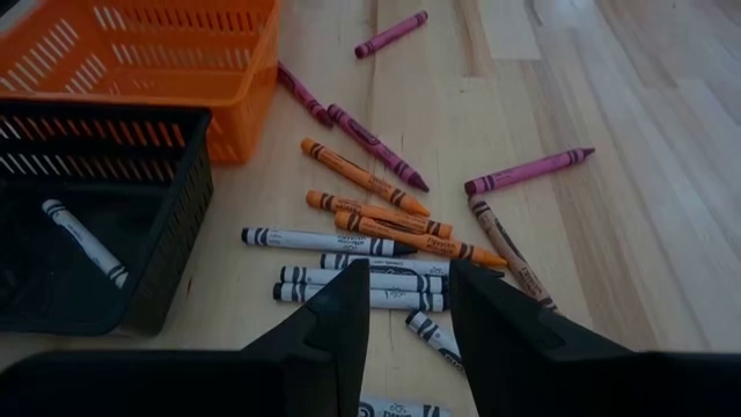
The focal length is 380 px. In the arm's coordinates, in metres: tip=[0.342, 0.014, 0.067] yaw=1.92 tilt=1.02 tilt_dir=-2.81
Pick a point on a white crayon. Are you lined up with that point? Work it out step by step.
White crayon: pixel (395, 300)
Going straight down, the gripper lands at: (395, 354)
Gap right in the image ≈ 0.001 m
Gap up in the image ≈ 0.023 m
Image right, in the arm's axes = (cos(yaw), sin(yaw)) = (cos(1.92), sin(1.92)) = (-0.342, 0.940)
Image up, in the arm's axes = (-sin(yaw), cos(yaw)) = (-0.940, -0.342)
Move = gap right × image right + gap up × image up = 0.001 × (-0.342, 0.940) + 0.023 × (-0.940, -0.342) = (-0.022, -0.007) m
New position = tip + move = (0.342, 0.014) + (-0.022, -0.007) = (0.320, 0.007) m
Length of the move = √((-0.022)² + (-0.007)²) = 0.023 m
Lined up (within 0.02 m)? 0.023 ≥ 0.02, so no
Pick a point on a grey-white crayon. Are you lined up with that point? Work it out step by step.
Grey-white crayon: pixel (294, 273)
Going straight down, the gripper lands at: (395, 354)
Gap right in the image ≈ -0.049 m
Gap up in the image ≈ 0.036 m
Image right, in the arm's axes = (cos(yaw), sin(yaw)) = (cos(1.92), sin(1.92)) = (-0.342, 0.940)
Image up, in the arm's axes = (-sin(yaw), cos(yaw)) = (-0.940, -0.342)
Move = gap right × image right + gap up × image up = -0.049 × (-0.342, 0.940) + 0.036 × (-0.940, -0.342) = (-0.017, -0.058) m
New position = tip + move = (0.342, 0.014) + (-0.017, -0.058) = (0.325, -0.044) m
Length of the move = √((-0.017)² + (-0.058)²) = 0.060 m
Lined up (within 0.02 m)? 0.060 ≥ 0.02, so no
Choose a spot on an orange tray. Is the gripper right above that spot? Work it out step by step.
Orange tray: pixel (166, 52)
Going straight down, the gripper lands at: (395, 354)
Gap right in the image ≈ -0.163 m
Gap up in the image ≈ 0.207 m
Image right, in the arm's axes = (cos(yaw), sin(yaw)) = (cos(1.92), sin(1.92)) = (-0.342, 0.940)
Image up, in the arm's axes = (-sin(yaw), cos(yaw)) = (-0.940, -0.342)
Move = gap right × image right + gap up × image up = -0.163 × (-0.342, 0.940) + 0.207 × (-0.940, -0.342) = (-0.139, -0.224) m
New position = tip + move = (0.342, 0.014) + (-0.139, -0.224) = (0.203, -0.210) m
Length of the move = √((-0.139)² + (-0.224)²) = 0.264 m
Lined up (within 0.02 m)? 0.264 ≥ 0.02, so no
